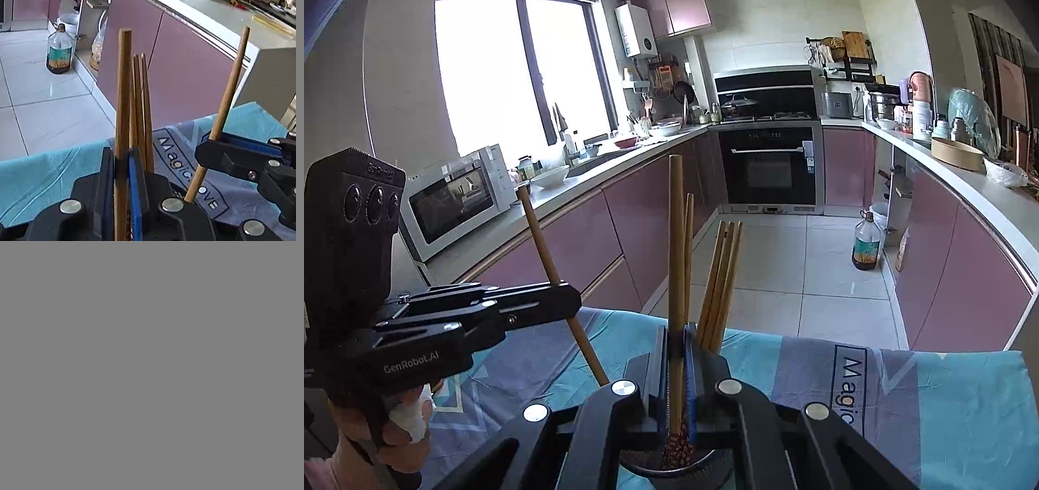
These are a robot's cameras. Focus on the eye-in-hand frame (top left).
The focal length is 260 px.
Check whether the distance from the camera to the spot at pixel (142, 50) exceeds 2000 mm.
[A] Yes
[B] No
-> [B] No
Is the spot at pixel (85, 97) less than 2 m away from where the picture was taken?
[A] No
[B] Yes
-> [B] Yes
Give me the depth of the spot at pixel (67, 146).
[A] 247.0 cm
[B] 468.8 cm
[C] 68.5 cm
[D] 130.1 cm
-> [D] 130.1 cm
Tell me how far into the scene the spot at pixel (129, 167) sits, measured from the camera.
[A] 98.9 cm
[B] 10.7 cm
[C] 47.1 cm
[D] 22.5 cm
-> [B] 10.7 cm
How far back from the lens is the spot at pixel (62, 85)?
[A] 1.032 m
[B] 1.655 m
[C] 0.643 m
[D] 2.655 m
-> [B] 1.655 m
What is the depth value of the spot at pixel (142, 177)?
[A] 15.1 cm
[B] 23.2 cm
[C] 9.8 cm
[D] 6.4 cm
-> [C] 9.8 cm
